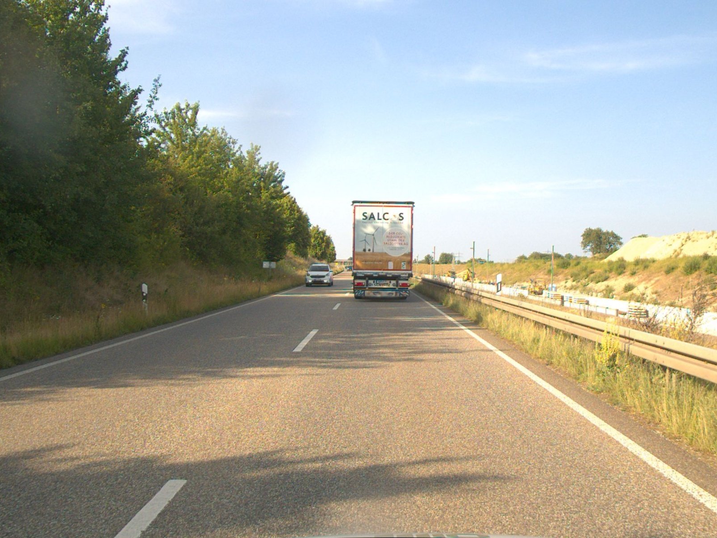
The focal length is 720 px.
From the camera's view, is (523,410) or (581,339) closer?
(523,410)

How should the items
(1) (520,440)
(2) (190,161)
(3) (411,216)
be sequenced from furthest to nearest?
(2) (190,161) → (3) (411,216) → (1) (520,440)

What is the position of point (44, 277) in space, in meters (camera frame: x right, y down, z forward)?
(-9.18, 0.24, 21.65)

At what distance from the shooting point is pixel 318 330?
676 inches

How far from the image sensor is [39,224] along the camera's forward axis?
21.6 metres

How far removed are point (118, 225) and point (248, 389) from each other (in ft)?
60.8

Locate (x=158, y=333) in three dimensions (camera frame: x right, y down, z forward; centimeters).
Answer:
(-454, 141, 1672)

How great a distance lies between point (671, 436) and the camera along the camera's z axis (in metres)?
6.57

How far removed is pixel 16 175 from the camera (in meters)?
21.6

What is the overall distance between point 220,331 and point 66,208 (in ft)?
21.4

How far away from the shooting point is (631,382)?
27.0 ft

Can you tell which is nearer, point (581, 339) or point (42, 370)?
point (42, 370)

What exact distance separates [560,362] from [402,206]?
1921cm

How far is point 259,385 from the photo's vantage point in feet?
30.8

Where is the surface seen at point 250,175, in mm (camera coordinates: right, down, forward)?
(-7796, -6494, 52924)

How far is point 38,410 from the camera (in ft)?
25.8

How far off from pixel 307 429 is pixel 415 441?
44.4 inches

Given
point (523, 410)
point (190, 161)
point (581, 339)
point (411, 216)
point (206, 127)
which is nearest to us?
point (523, 410)

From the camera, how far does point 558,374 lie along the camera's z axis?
34.0 ft

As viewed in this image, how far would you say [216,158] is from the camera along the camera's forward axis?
5167 centimetres

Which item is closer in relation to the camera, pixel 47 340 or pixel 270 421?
pixel 270 421

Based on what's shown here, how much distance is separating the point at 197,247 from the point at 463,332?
88.1ft

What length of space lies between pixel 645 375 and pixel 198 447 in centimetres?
477
